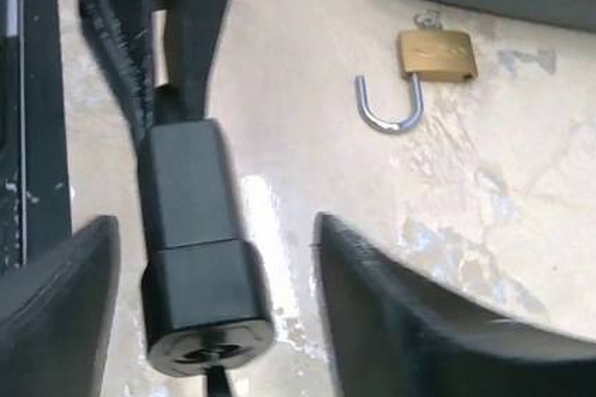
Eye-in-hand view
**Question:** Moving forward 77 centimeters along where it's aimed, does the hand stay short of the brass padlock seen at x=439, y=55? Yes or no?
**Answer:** no

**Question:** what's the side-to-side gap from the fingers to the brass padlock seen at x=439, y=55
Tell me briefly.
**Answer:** My estimate is 20.2 centimeters right.

